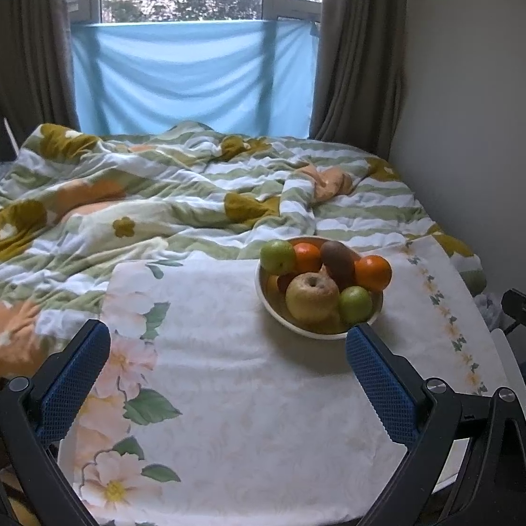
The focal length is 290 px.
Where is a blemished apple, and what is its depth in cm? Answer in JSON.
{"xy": [311, 294], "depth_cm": 35.5}
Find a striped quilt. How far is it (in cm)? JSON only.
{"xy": [6, 281], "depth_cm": 64.3}
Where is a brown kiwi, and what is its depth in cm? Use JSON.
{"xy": [337, 258], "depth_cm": 40.5}
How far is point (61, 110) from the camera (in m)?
1.203
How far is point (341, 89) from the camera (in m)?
1.248
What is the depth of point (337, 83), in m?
1.250
